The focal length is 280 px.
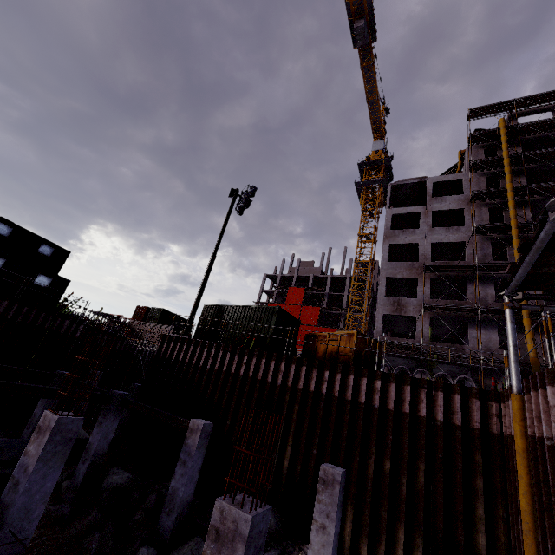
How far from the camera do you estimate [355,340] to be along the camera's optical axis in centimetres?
1227

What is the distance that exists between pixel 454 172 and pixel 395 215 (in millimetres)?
10785

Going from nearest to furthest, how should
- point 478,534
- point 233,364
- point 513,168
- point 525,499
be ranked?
point 525,499
point 478,534
point 233,364
point 513,168

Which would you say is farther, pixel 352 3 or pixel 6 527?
pixel 352 3

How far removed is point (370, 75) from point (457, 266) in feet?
120

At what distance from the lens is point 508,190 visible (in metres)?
25.0

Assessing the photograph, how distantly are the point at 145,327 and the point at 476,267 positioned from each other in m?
36.2

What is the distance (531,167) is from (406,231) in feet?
42.1

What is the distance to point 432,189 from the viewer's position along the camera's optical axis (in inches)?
1215

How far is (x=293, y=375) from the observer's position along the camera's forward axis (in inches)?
468

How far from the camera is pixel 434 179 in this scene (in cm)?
3134

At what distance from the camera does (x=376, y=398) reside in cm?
1017

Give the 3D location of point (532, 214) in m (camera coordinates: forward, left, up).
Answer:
(27.72, -25.51, 6.28)

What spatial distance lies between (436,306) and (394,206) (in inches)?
701

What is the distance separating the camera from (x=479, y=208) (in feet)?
90.9

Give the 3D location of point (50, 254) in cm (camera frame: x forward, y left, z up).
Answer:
(2225, 1818, 184)

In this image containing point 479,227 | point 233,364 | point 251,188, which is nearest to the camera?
point 233,364

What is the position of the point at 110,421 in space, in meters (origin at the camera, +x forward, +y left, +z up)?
(12.04, 7.24, -6.26)

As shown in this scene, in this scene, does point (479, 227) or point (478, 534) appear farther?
point (479, 227)

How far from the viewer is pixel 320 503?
7.49 m

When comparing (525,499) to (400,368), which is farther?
(400,368)

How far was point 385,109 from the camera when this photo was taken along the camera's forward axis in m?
56.7

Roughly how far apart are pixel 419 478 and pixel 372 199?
49.3 metres
